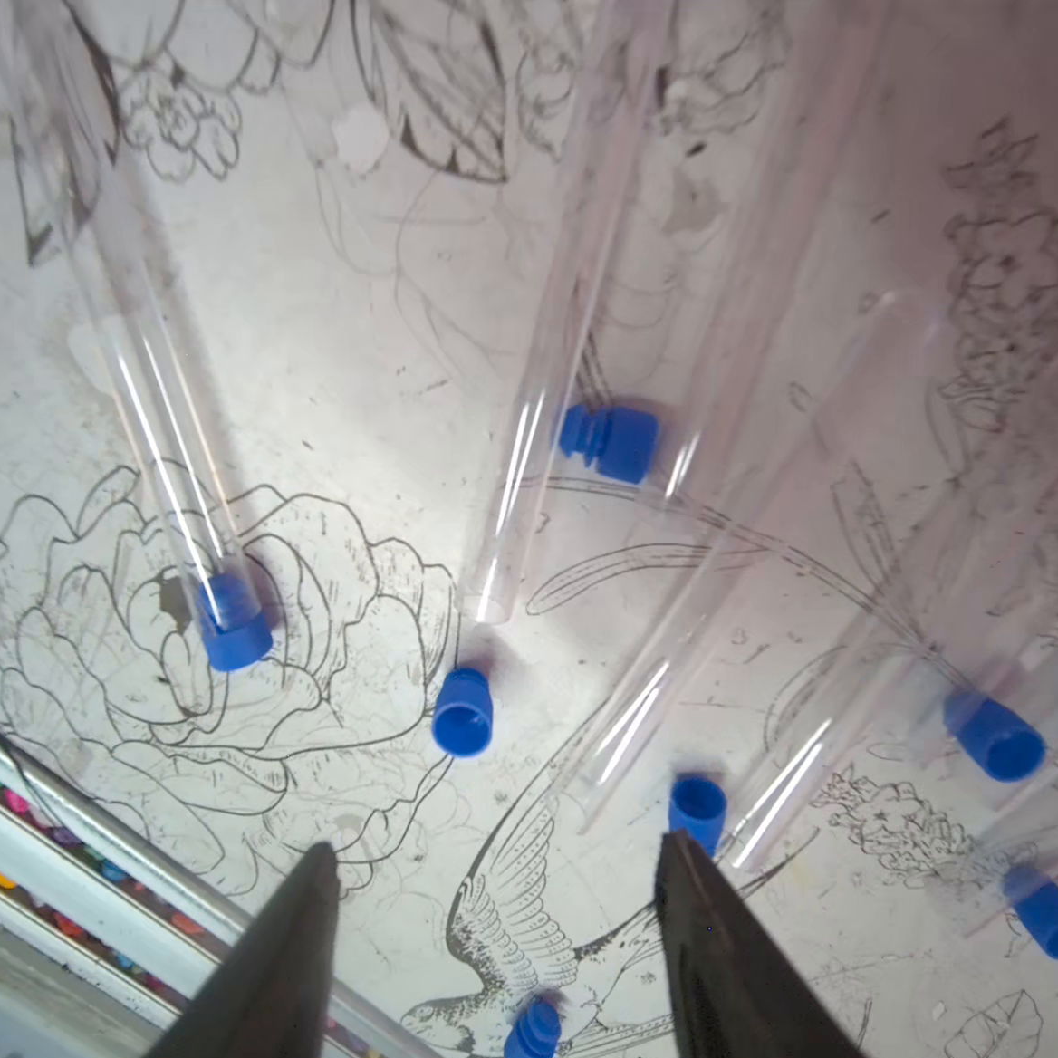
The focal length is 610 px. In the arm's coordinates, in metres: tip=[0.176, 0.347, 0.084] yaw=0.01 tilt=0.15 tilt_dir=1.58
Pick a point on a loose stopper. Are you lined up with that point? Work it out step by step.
Loose stopper: at (697, 807)
Going straight down, the gripper lands at: (507, 640)
Gap right in the image ≈ 0.055 m
Gap up in the image ≈ -0.045 m
Image right, in the arm's axes = (cos(yaw), sin(yaw)) = (cos(0.01), sin(0.01)) = (1.000, 0.010)
Image up, in the arm's axes = (-sin(yaw), cos(yaw)) = (-0.010, 1.000)
Move = gap right * image right + gap up * image up = 0.055 * (1.000, 0.010) + (-0.045) * (-0.010, 1.000) = (0.055, -0.044) m
New position = tip + move = (0.176, 0.347) + (0.055, -0.044) = (0.231, 0.303) m
Length of the move = sqrt(0.055^2 + (-0.044)^2) = 0.070 m
Lined up (within 0.02 m)? 0.070 >= 0.02, so no
